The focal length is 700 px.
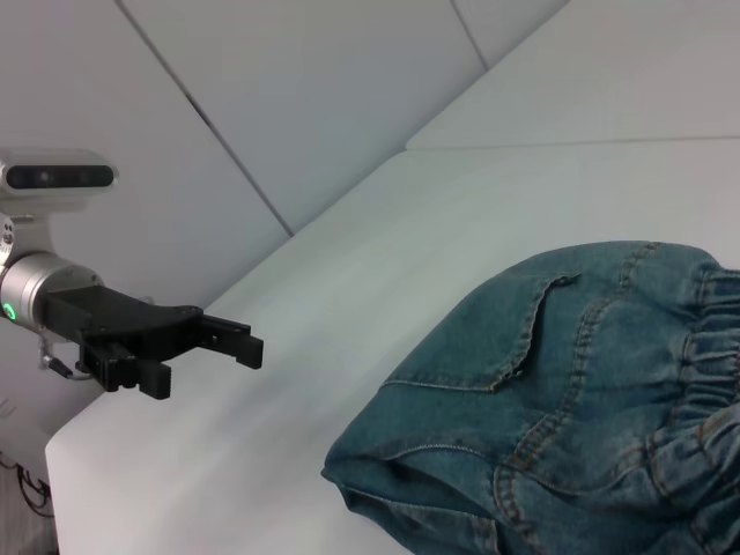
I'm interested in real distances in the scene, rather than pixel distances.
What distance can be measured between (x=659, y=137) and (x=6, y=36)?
2.139 feet

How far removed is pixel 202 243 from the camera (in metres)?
0.892

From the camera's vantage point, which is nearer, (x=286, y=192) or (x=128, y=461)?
(x=128, y=461)

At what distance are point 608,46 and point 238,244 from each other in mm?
517

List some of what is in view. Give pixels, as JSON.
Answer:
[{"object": "shorts", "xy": [555, 394]}]

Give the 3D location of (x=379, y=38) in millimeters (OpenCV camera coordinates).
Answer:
(3, -325, 951)

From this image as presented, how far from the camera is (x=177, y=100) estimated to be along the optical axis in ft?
2.739

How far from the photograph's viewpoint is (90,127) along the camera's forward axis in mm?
792

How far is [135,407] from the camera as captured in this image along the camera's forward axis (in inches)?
30.60

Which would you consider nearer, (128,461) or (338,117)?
(128,461)

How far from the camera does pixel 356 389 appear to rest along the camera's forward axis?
55.4 cm

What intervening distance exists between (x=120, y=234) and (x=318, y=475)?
47.4 cm

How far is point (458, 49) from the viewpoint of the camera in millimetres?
1018

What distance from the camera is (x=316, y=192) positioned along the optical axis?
954 mm

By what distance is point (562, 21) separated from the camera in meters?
1.031

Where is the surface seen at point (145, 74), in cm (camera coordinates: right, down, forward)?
(-26.7, -23.5, 81.0)

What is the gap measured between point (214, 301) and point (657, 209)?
0.588m

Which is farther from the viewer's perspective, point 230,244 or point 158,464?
point 230,244
